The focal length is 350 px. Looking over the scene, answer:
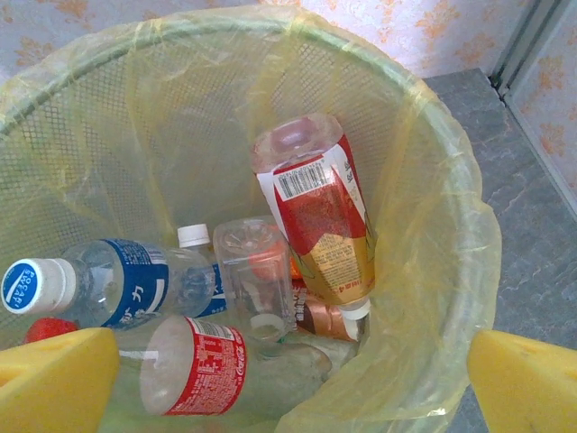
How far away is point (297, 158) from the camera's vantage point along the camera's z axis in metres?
0.219

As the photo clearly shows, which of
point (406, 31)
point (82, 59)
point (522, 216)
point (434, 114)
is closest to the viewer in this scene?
point (434, 114)

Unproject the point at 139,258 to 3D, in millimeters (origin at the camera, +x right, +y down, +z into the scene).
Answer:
(-104, 31, 239)

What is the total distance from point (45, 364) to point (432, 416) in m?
0.112

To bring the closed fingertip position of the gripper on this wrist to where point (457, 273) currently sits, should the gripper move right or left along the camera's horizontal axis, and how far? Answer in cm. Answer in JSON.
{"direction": "right", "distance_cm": 6.2}

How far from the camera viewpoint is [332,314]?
1.112 feet

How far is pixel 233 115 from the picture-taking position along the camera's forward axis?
10.69 inches

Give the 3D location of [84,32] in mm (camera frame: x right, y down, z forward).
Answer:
(-238, -208, 400)

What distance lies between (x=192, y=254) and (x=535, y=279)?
37.8cm

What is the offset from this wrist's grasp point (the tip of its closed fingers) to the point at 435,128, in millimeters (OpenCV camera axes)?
(68, -75, 73)

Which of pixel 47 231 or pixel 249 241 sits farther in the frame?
pixel 249 241

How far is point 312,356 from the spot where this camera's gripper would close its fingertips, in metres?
0.284

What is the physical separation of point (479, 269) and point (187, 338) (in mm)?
179

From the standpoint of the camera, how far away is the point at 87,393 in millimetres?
81

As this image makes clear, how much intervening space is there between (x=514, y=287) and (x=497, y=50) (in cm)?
36.2

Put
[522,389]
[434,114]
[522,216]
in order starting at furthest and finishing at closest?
[522,216] > [434,114] > [522,389]

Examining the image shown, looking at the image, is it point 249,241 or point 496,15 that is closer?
point 249,241

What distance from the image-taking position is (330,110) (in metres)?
0.237

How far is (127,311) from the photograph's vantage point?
0.728ft

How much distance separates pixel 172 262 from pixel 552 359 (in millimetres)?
248

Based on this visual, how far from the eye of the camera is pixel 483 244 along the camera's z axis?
0.134m

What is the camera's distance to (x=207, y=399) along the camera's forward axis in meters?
0.233

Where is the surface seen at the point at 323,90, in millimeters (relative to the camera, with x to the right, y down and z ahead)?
(20, -80, 228)

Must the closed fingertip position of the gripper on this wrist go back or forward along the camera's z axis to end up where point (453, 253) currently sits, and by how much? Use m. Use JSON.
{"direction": "forward", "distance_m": 0.047}

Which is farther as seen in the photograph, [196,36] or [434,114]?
[196,36]

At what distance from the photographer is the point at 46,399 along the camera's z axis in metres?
0.068

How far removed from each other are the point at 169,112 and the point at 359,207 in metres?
0.154
